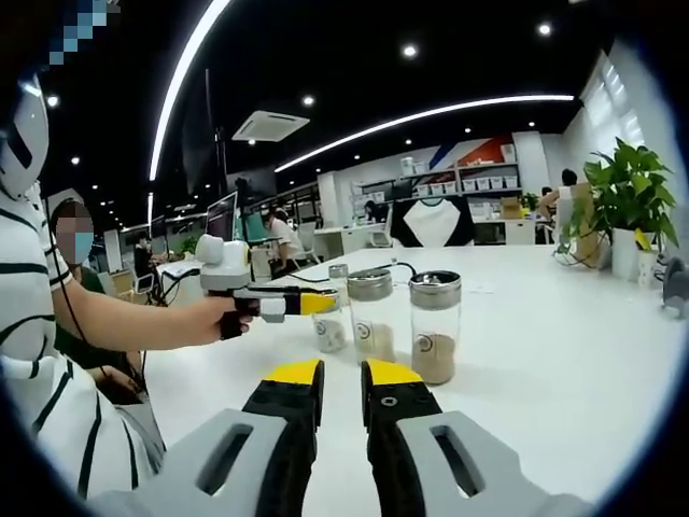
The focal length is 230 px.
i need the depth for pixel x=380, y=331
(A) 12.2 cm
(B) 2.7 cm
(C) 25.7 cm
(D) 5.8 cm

(C) 25.7 cm

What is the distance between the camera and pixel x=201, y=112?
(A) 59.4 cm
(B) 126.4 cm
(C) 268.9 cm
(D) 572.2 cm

(A) 59.4 cm

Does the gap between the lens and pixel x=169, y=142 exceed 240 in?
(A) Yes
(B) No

(B) No

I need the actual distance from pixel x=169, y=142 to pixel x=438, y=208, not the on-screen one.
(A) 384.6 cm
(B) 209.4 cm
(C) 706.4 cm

(A) 384.6 cm

